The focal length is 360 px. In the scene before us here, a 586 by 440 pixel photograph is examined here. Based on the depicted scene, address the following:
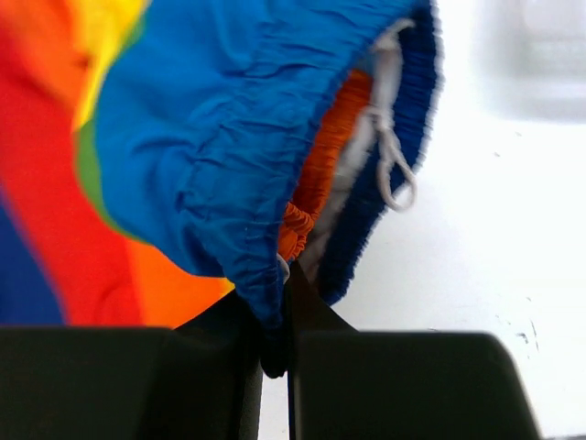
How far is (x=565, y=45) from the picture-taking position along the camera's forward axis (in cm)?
26.3

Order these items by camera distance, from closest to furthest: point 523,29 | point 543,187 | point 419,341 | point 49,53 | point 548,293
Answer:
point 419,341
point 49,53
point 523,29
point 543,187
point 548,293

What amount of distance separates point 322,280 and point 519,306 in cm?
26.4

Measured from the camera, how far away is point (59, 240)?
26.6 centimetres

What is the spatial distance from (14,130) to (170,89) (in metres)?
0.211

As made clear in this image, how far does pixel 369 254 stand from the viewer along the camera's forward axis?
0.303m

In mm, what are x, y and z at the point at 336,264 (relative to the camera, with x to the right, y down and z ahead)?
(19, 17, 158)

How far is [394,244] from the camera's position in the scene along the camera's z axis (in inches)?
11.88

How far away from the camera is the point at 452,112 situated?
273 mm

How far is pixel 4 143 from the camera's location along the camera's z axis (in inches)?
9.71

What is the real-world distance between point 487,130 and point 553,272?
0.147 meters

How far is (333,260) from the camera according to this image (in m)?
0.158

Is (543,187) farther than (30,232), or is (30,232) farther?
(543,187)

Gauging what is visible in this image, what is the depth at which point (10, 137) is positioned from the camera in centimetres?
24.6

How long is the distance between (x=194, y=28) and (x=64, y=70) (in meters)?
0.176

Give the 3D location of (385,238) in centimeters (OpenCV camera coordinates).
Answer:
(7.7, 1.1, 30.0)

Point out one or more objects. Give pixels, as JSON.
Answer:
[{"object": "white drawstring", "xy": [394, 156]}]

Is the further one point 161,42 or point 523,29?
point 523,29
